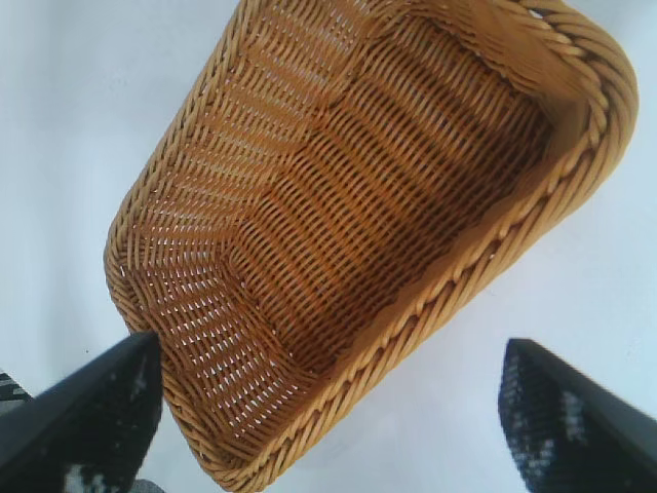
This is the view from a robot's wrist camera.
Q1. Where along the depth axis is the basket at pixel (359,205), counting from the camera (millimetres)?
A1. 322 millimetres

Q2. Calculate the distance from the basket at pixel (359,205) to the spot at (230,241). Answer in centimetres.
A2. 10.3 centimetres

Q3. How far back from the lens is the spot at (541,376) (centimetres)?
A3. 10.2 centimetres

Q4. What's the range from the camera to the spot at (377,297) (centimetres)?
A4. 31.5 centimetres

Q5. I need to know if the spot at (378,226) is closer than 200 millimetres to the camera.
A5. no

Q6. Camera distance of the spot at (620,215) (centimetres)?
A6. 25.3 centimetres

